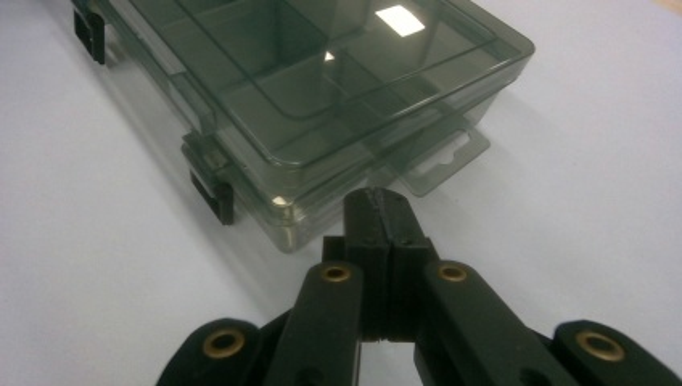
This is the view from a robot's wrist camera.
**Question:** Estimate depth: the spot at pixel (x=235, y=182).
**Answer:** Maybe 11.9 cm.

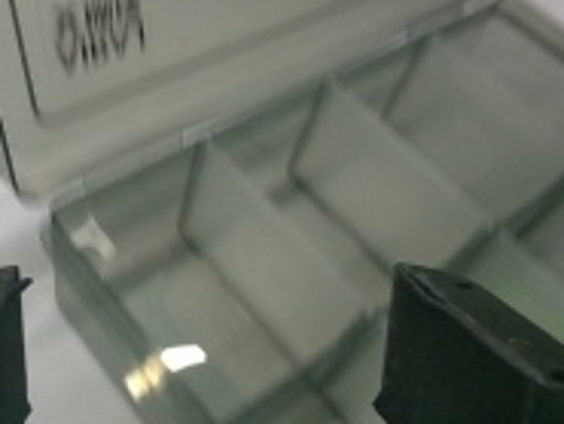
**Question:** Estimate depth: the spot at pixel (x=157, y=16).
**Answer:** Maybe 17.1 cm.

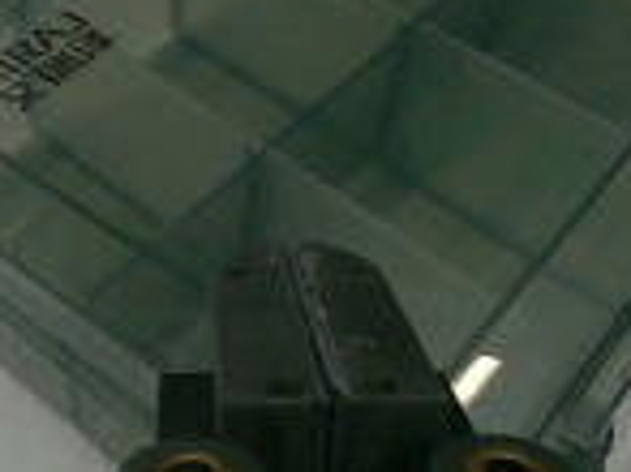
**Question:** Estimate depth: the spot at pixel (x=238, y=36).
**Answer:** Maybe 22.0 cm.

